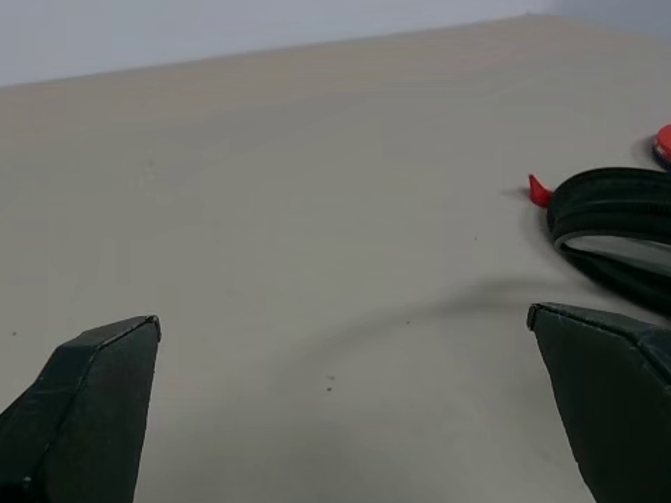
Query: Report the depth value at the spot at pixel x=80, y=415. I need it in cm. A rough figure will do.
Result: 7 centimeters, roughly.
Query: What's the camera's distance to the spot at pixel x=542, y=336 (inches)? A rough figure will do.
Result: 4 inches, roughly.
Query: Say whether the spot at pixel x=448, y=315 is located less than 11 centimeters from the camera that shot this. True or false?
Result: False.
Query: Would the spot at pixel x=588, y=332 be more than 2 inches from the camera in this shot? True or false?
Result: True.
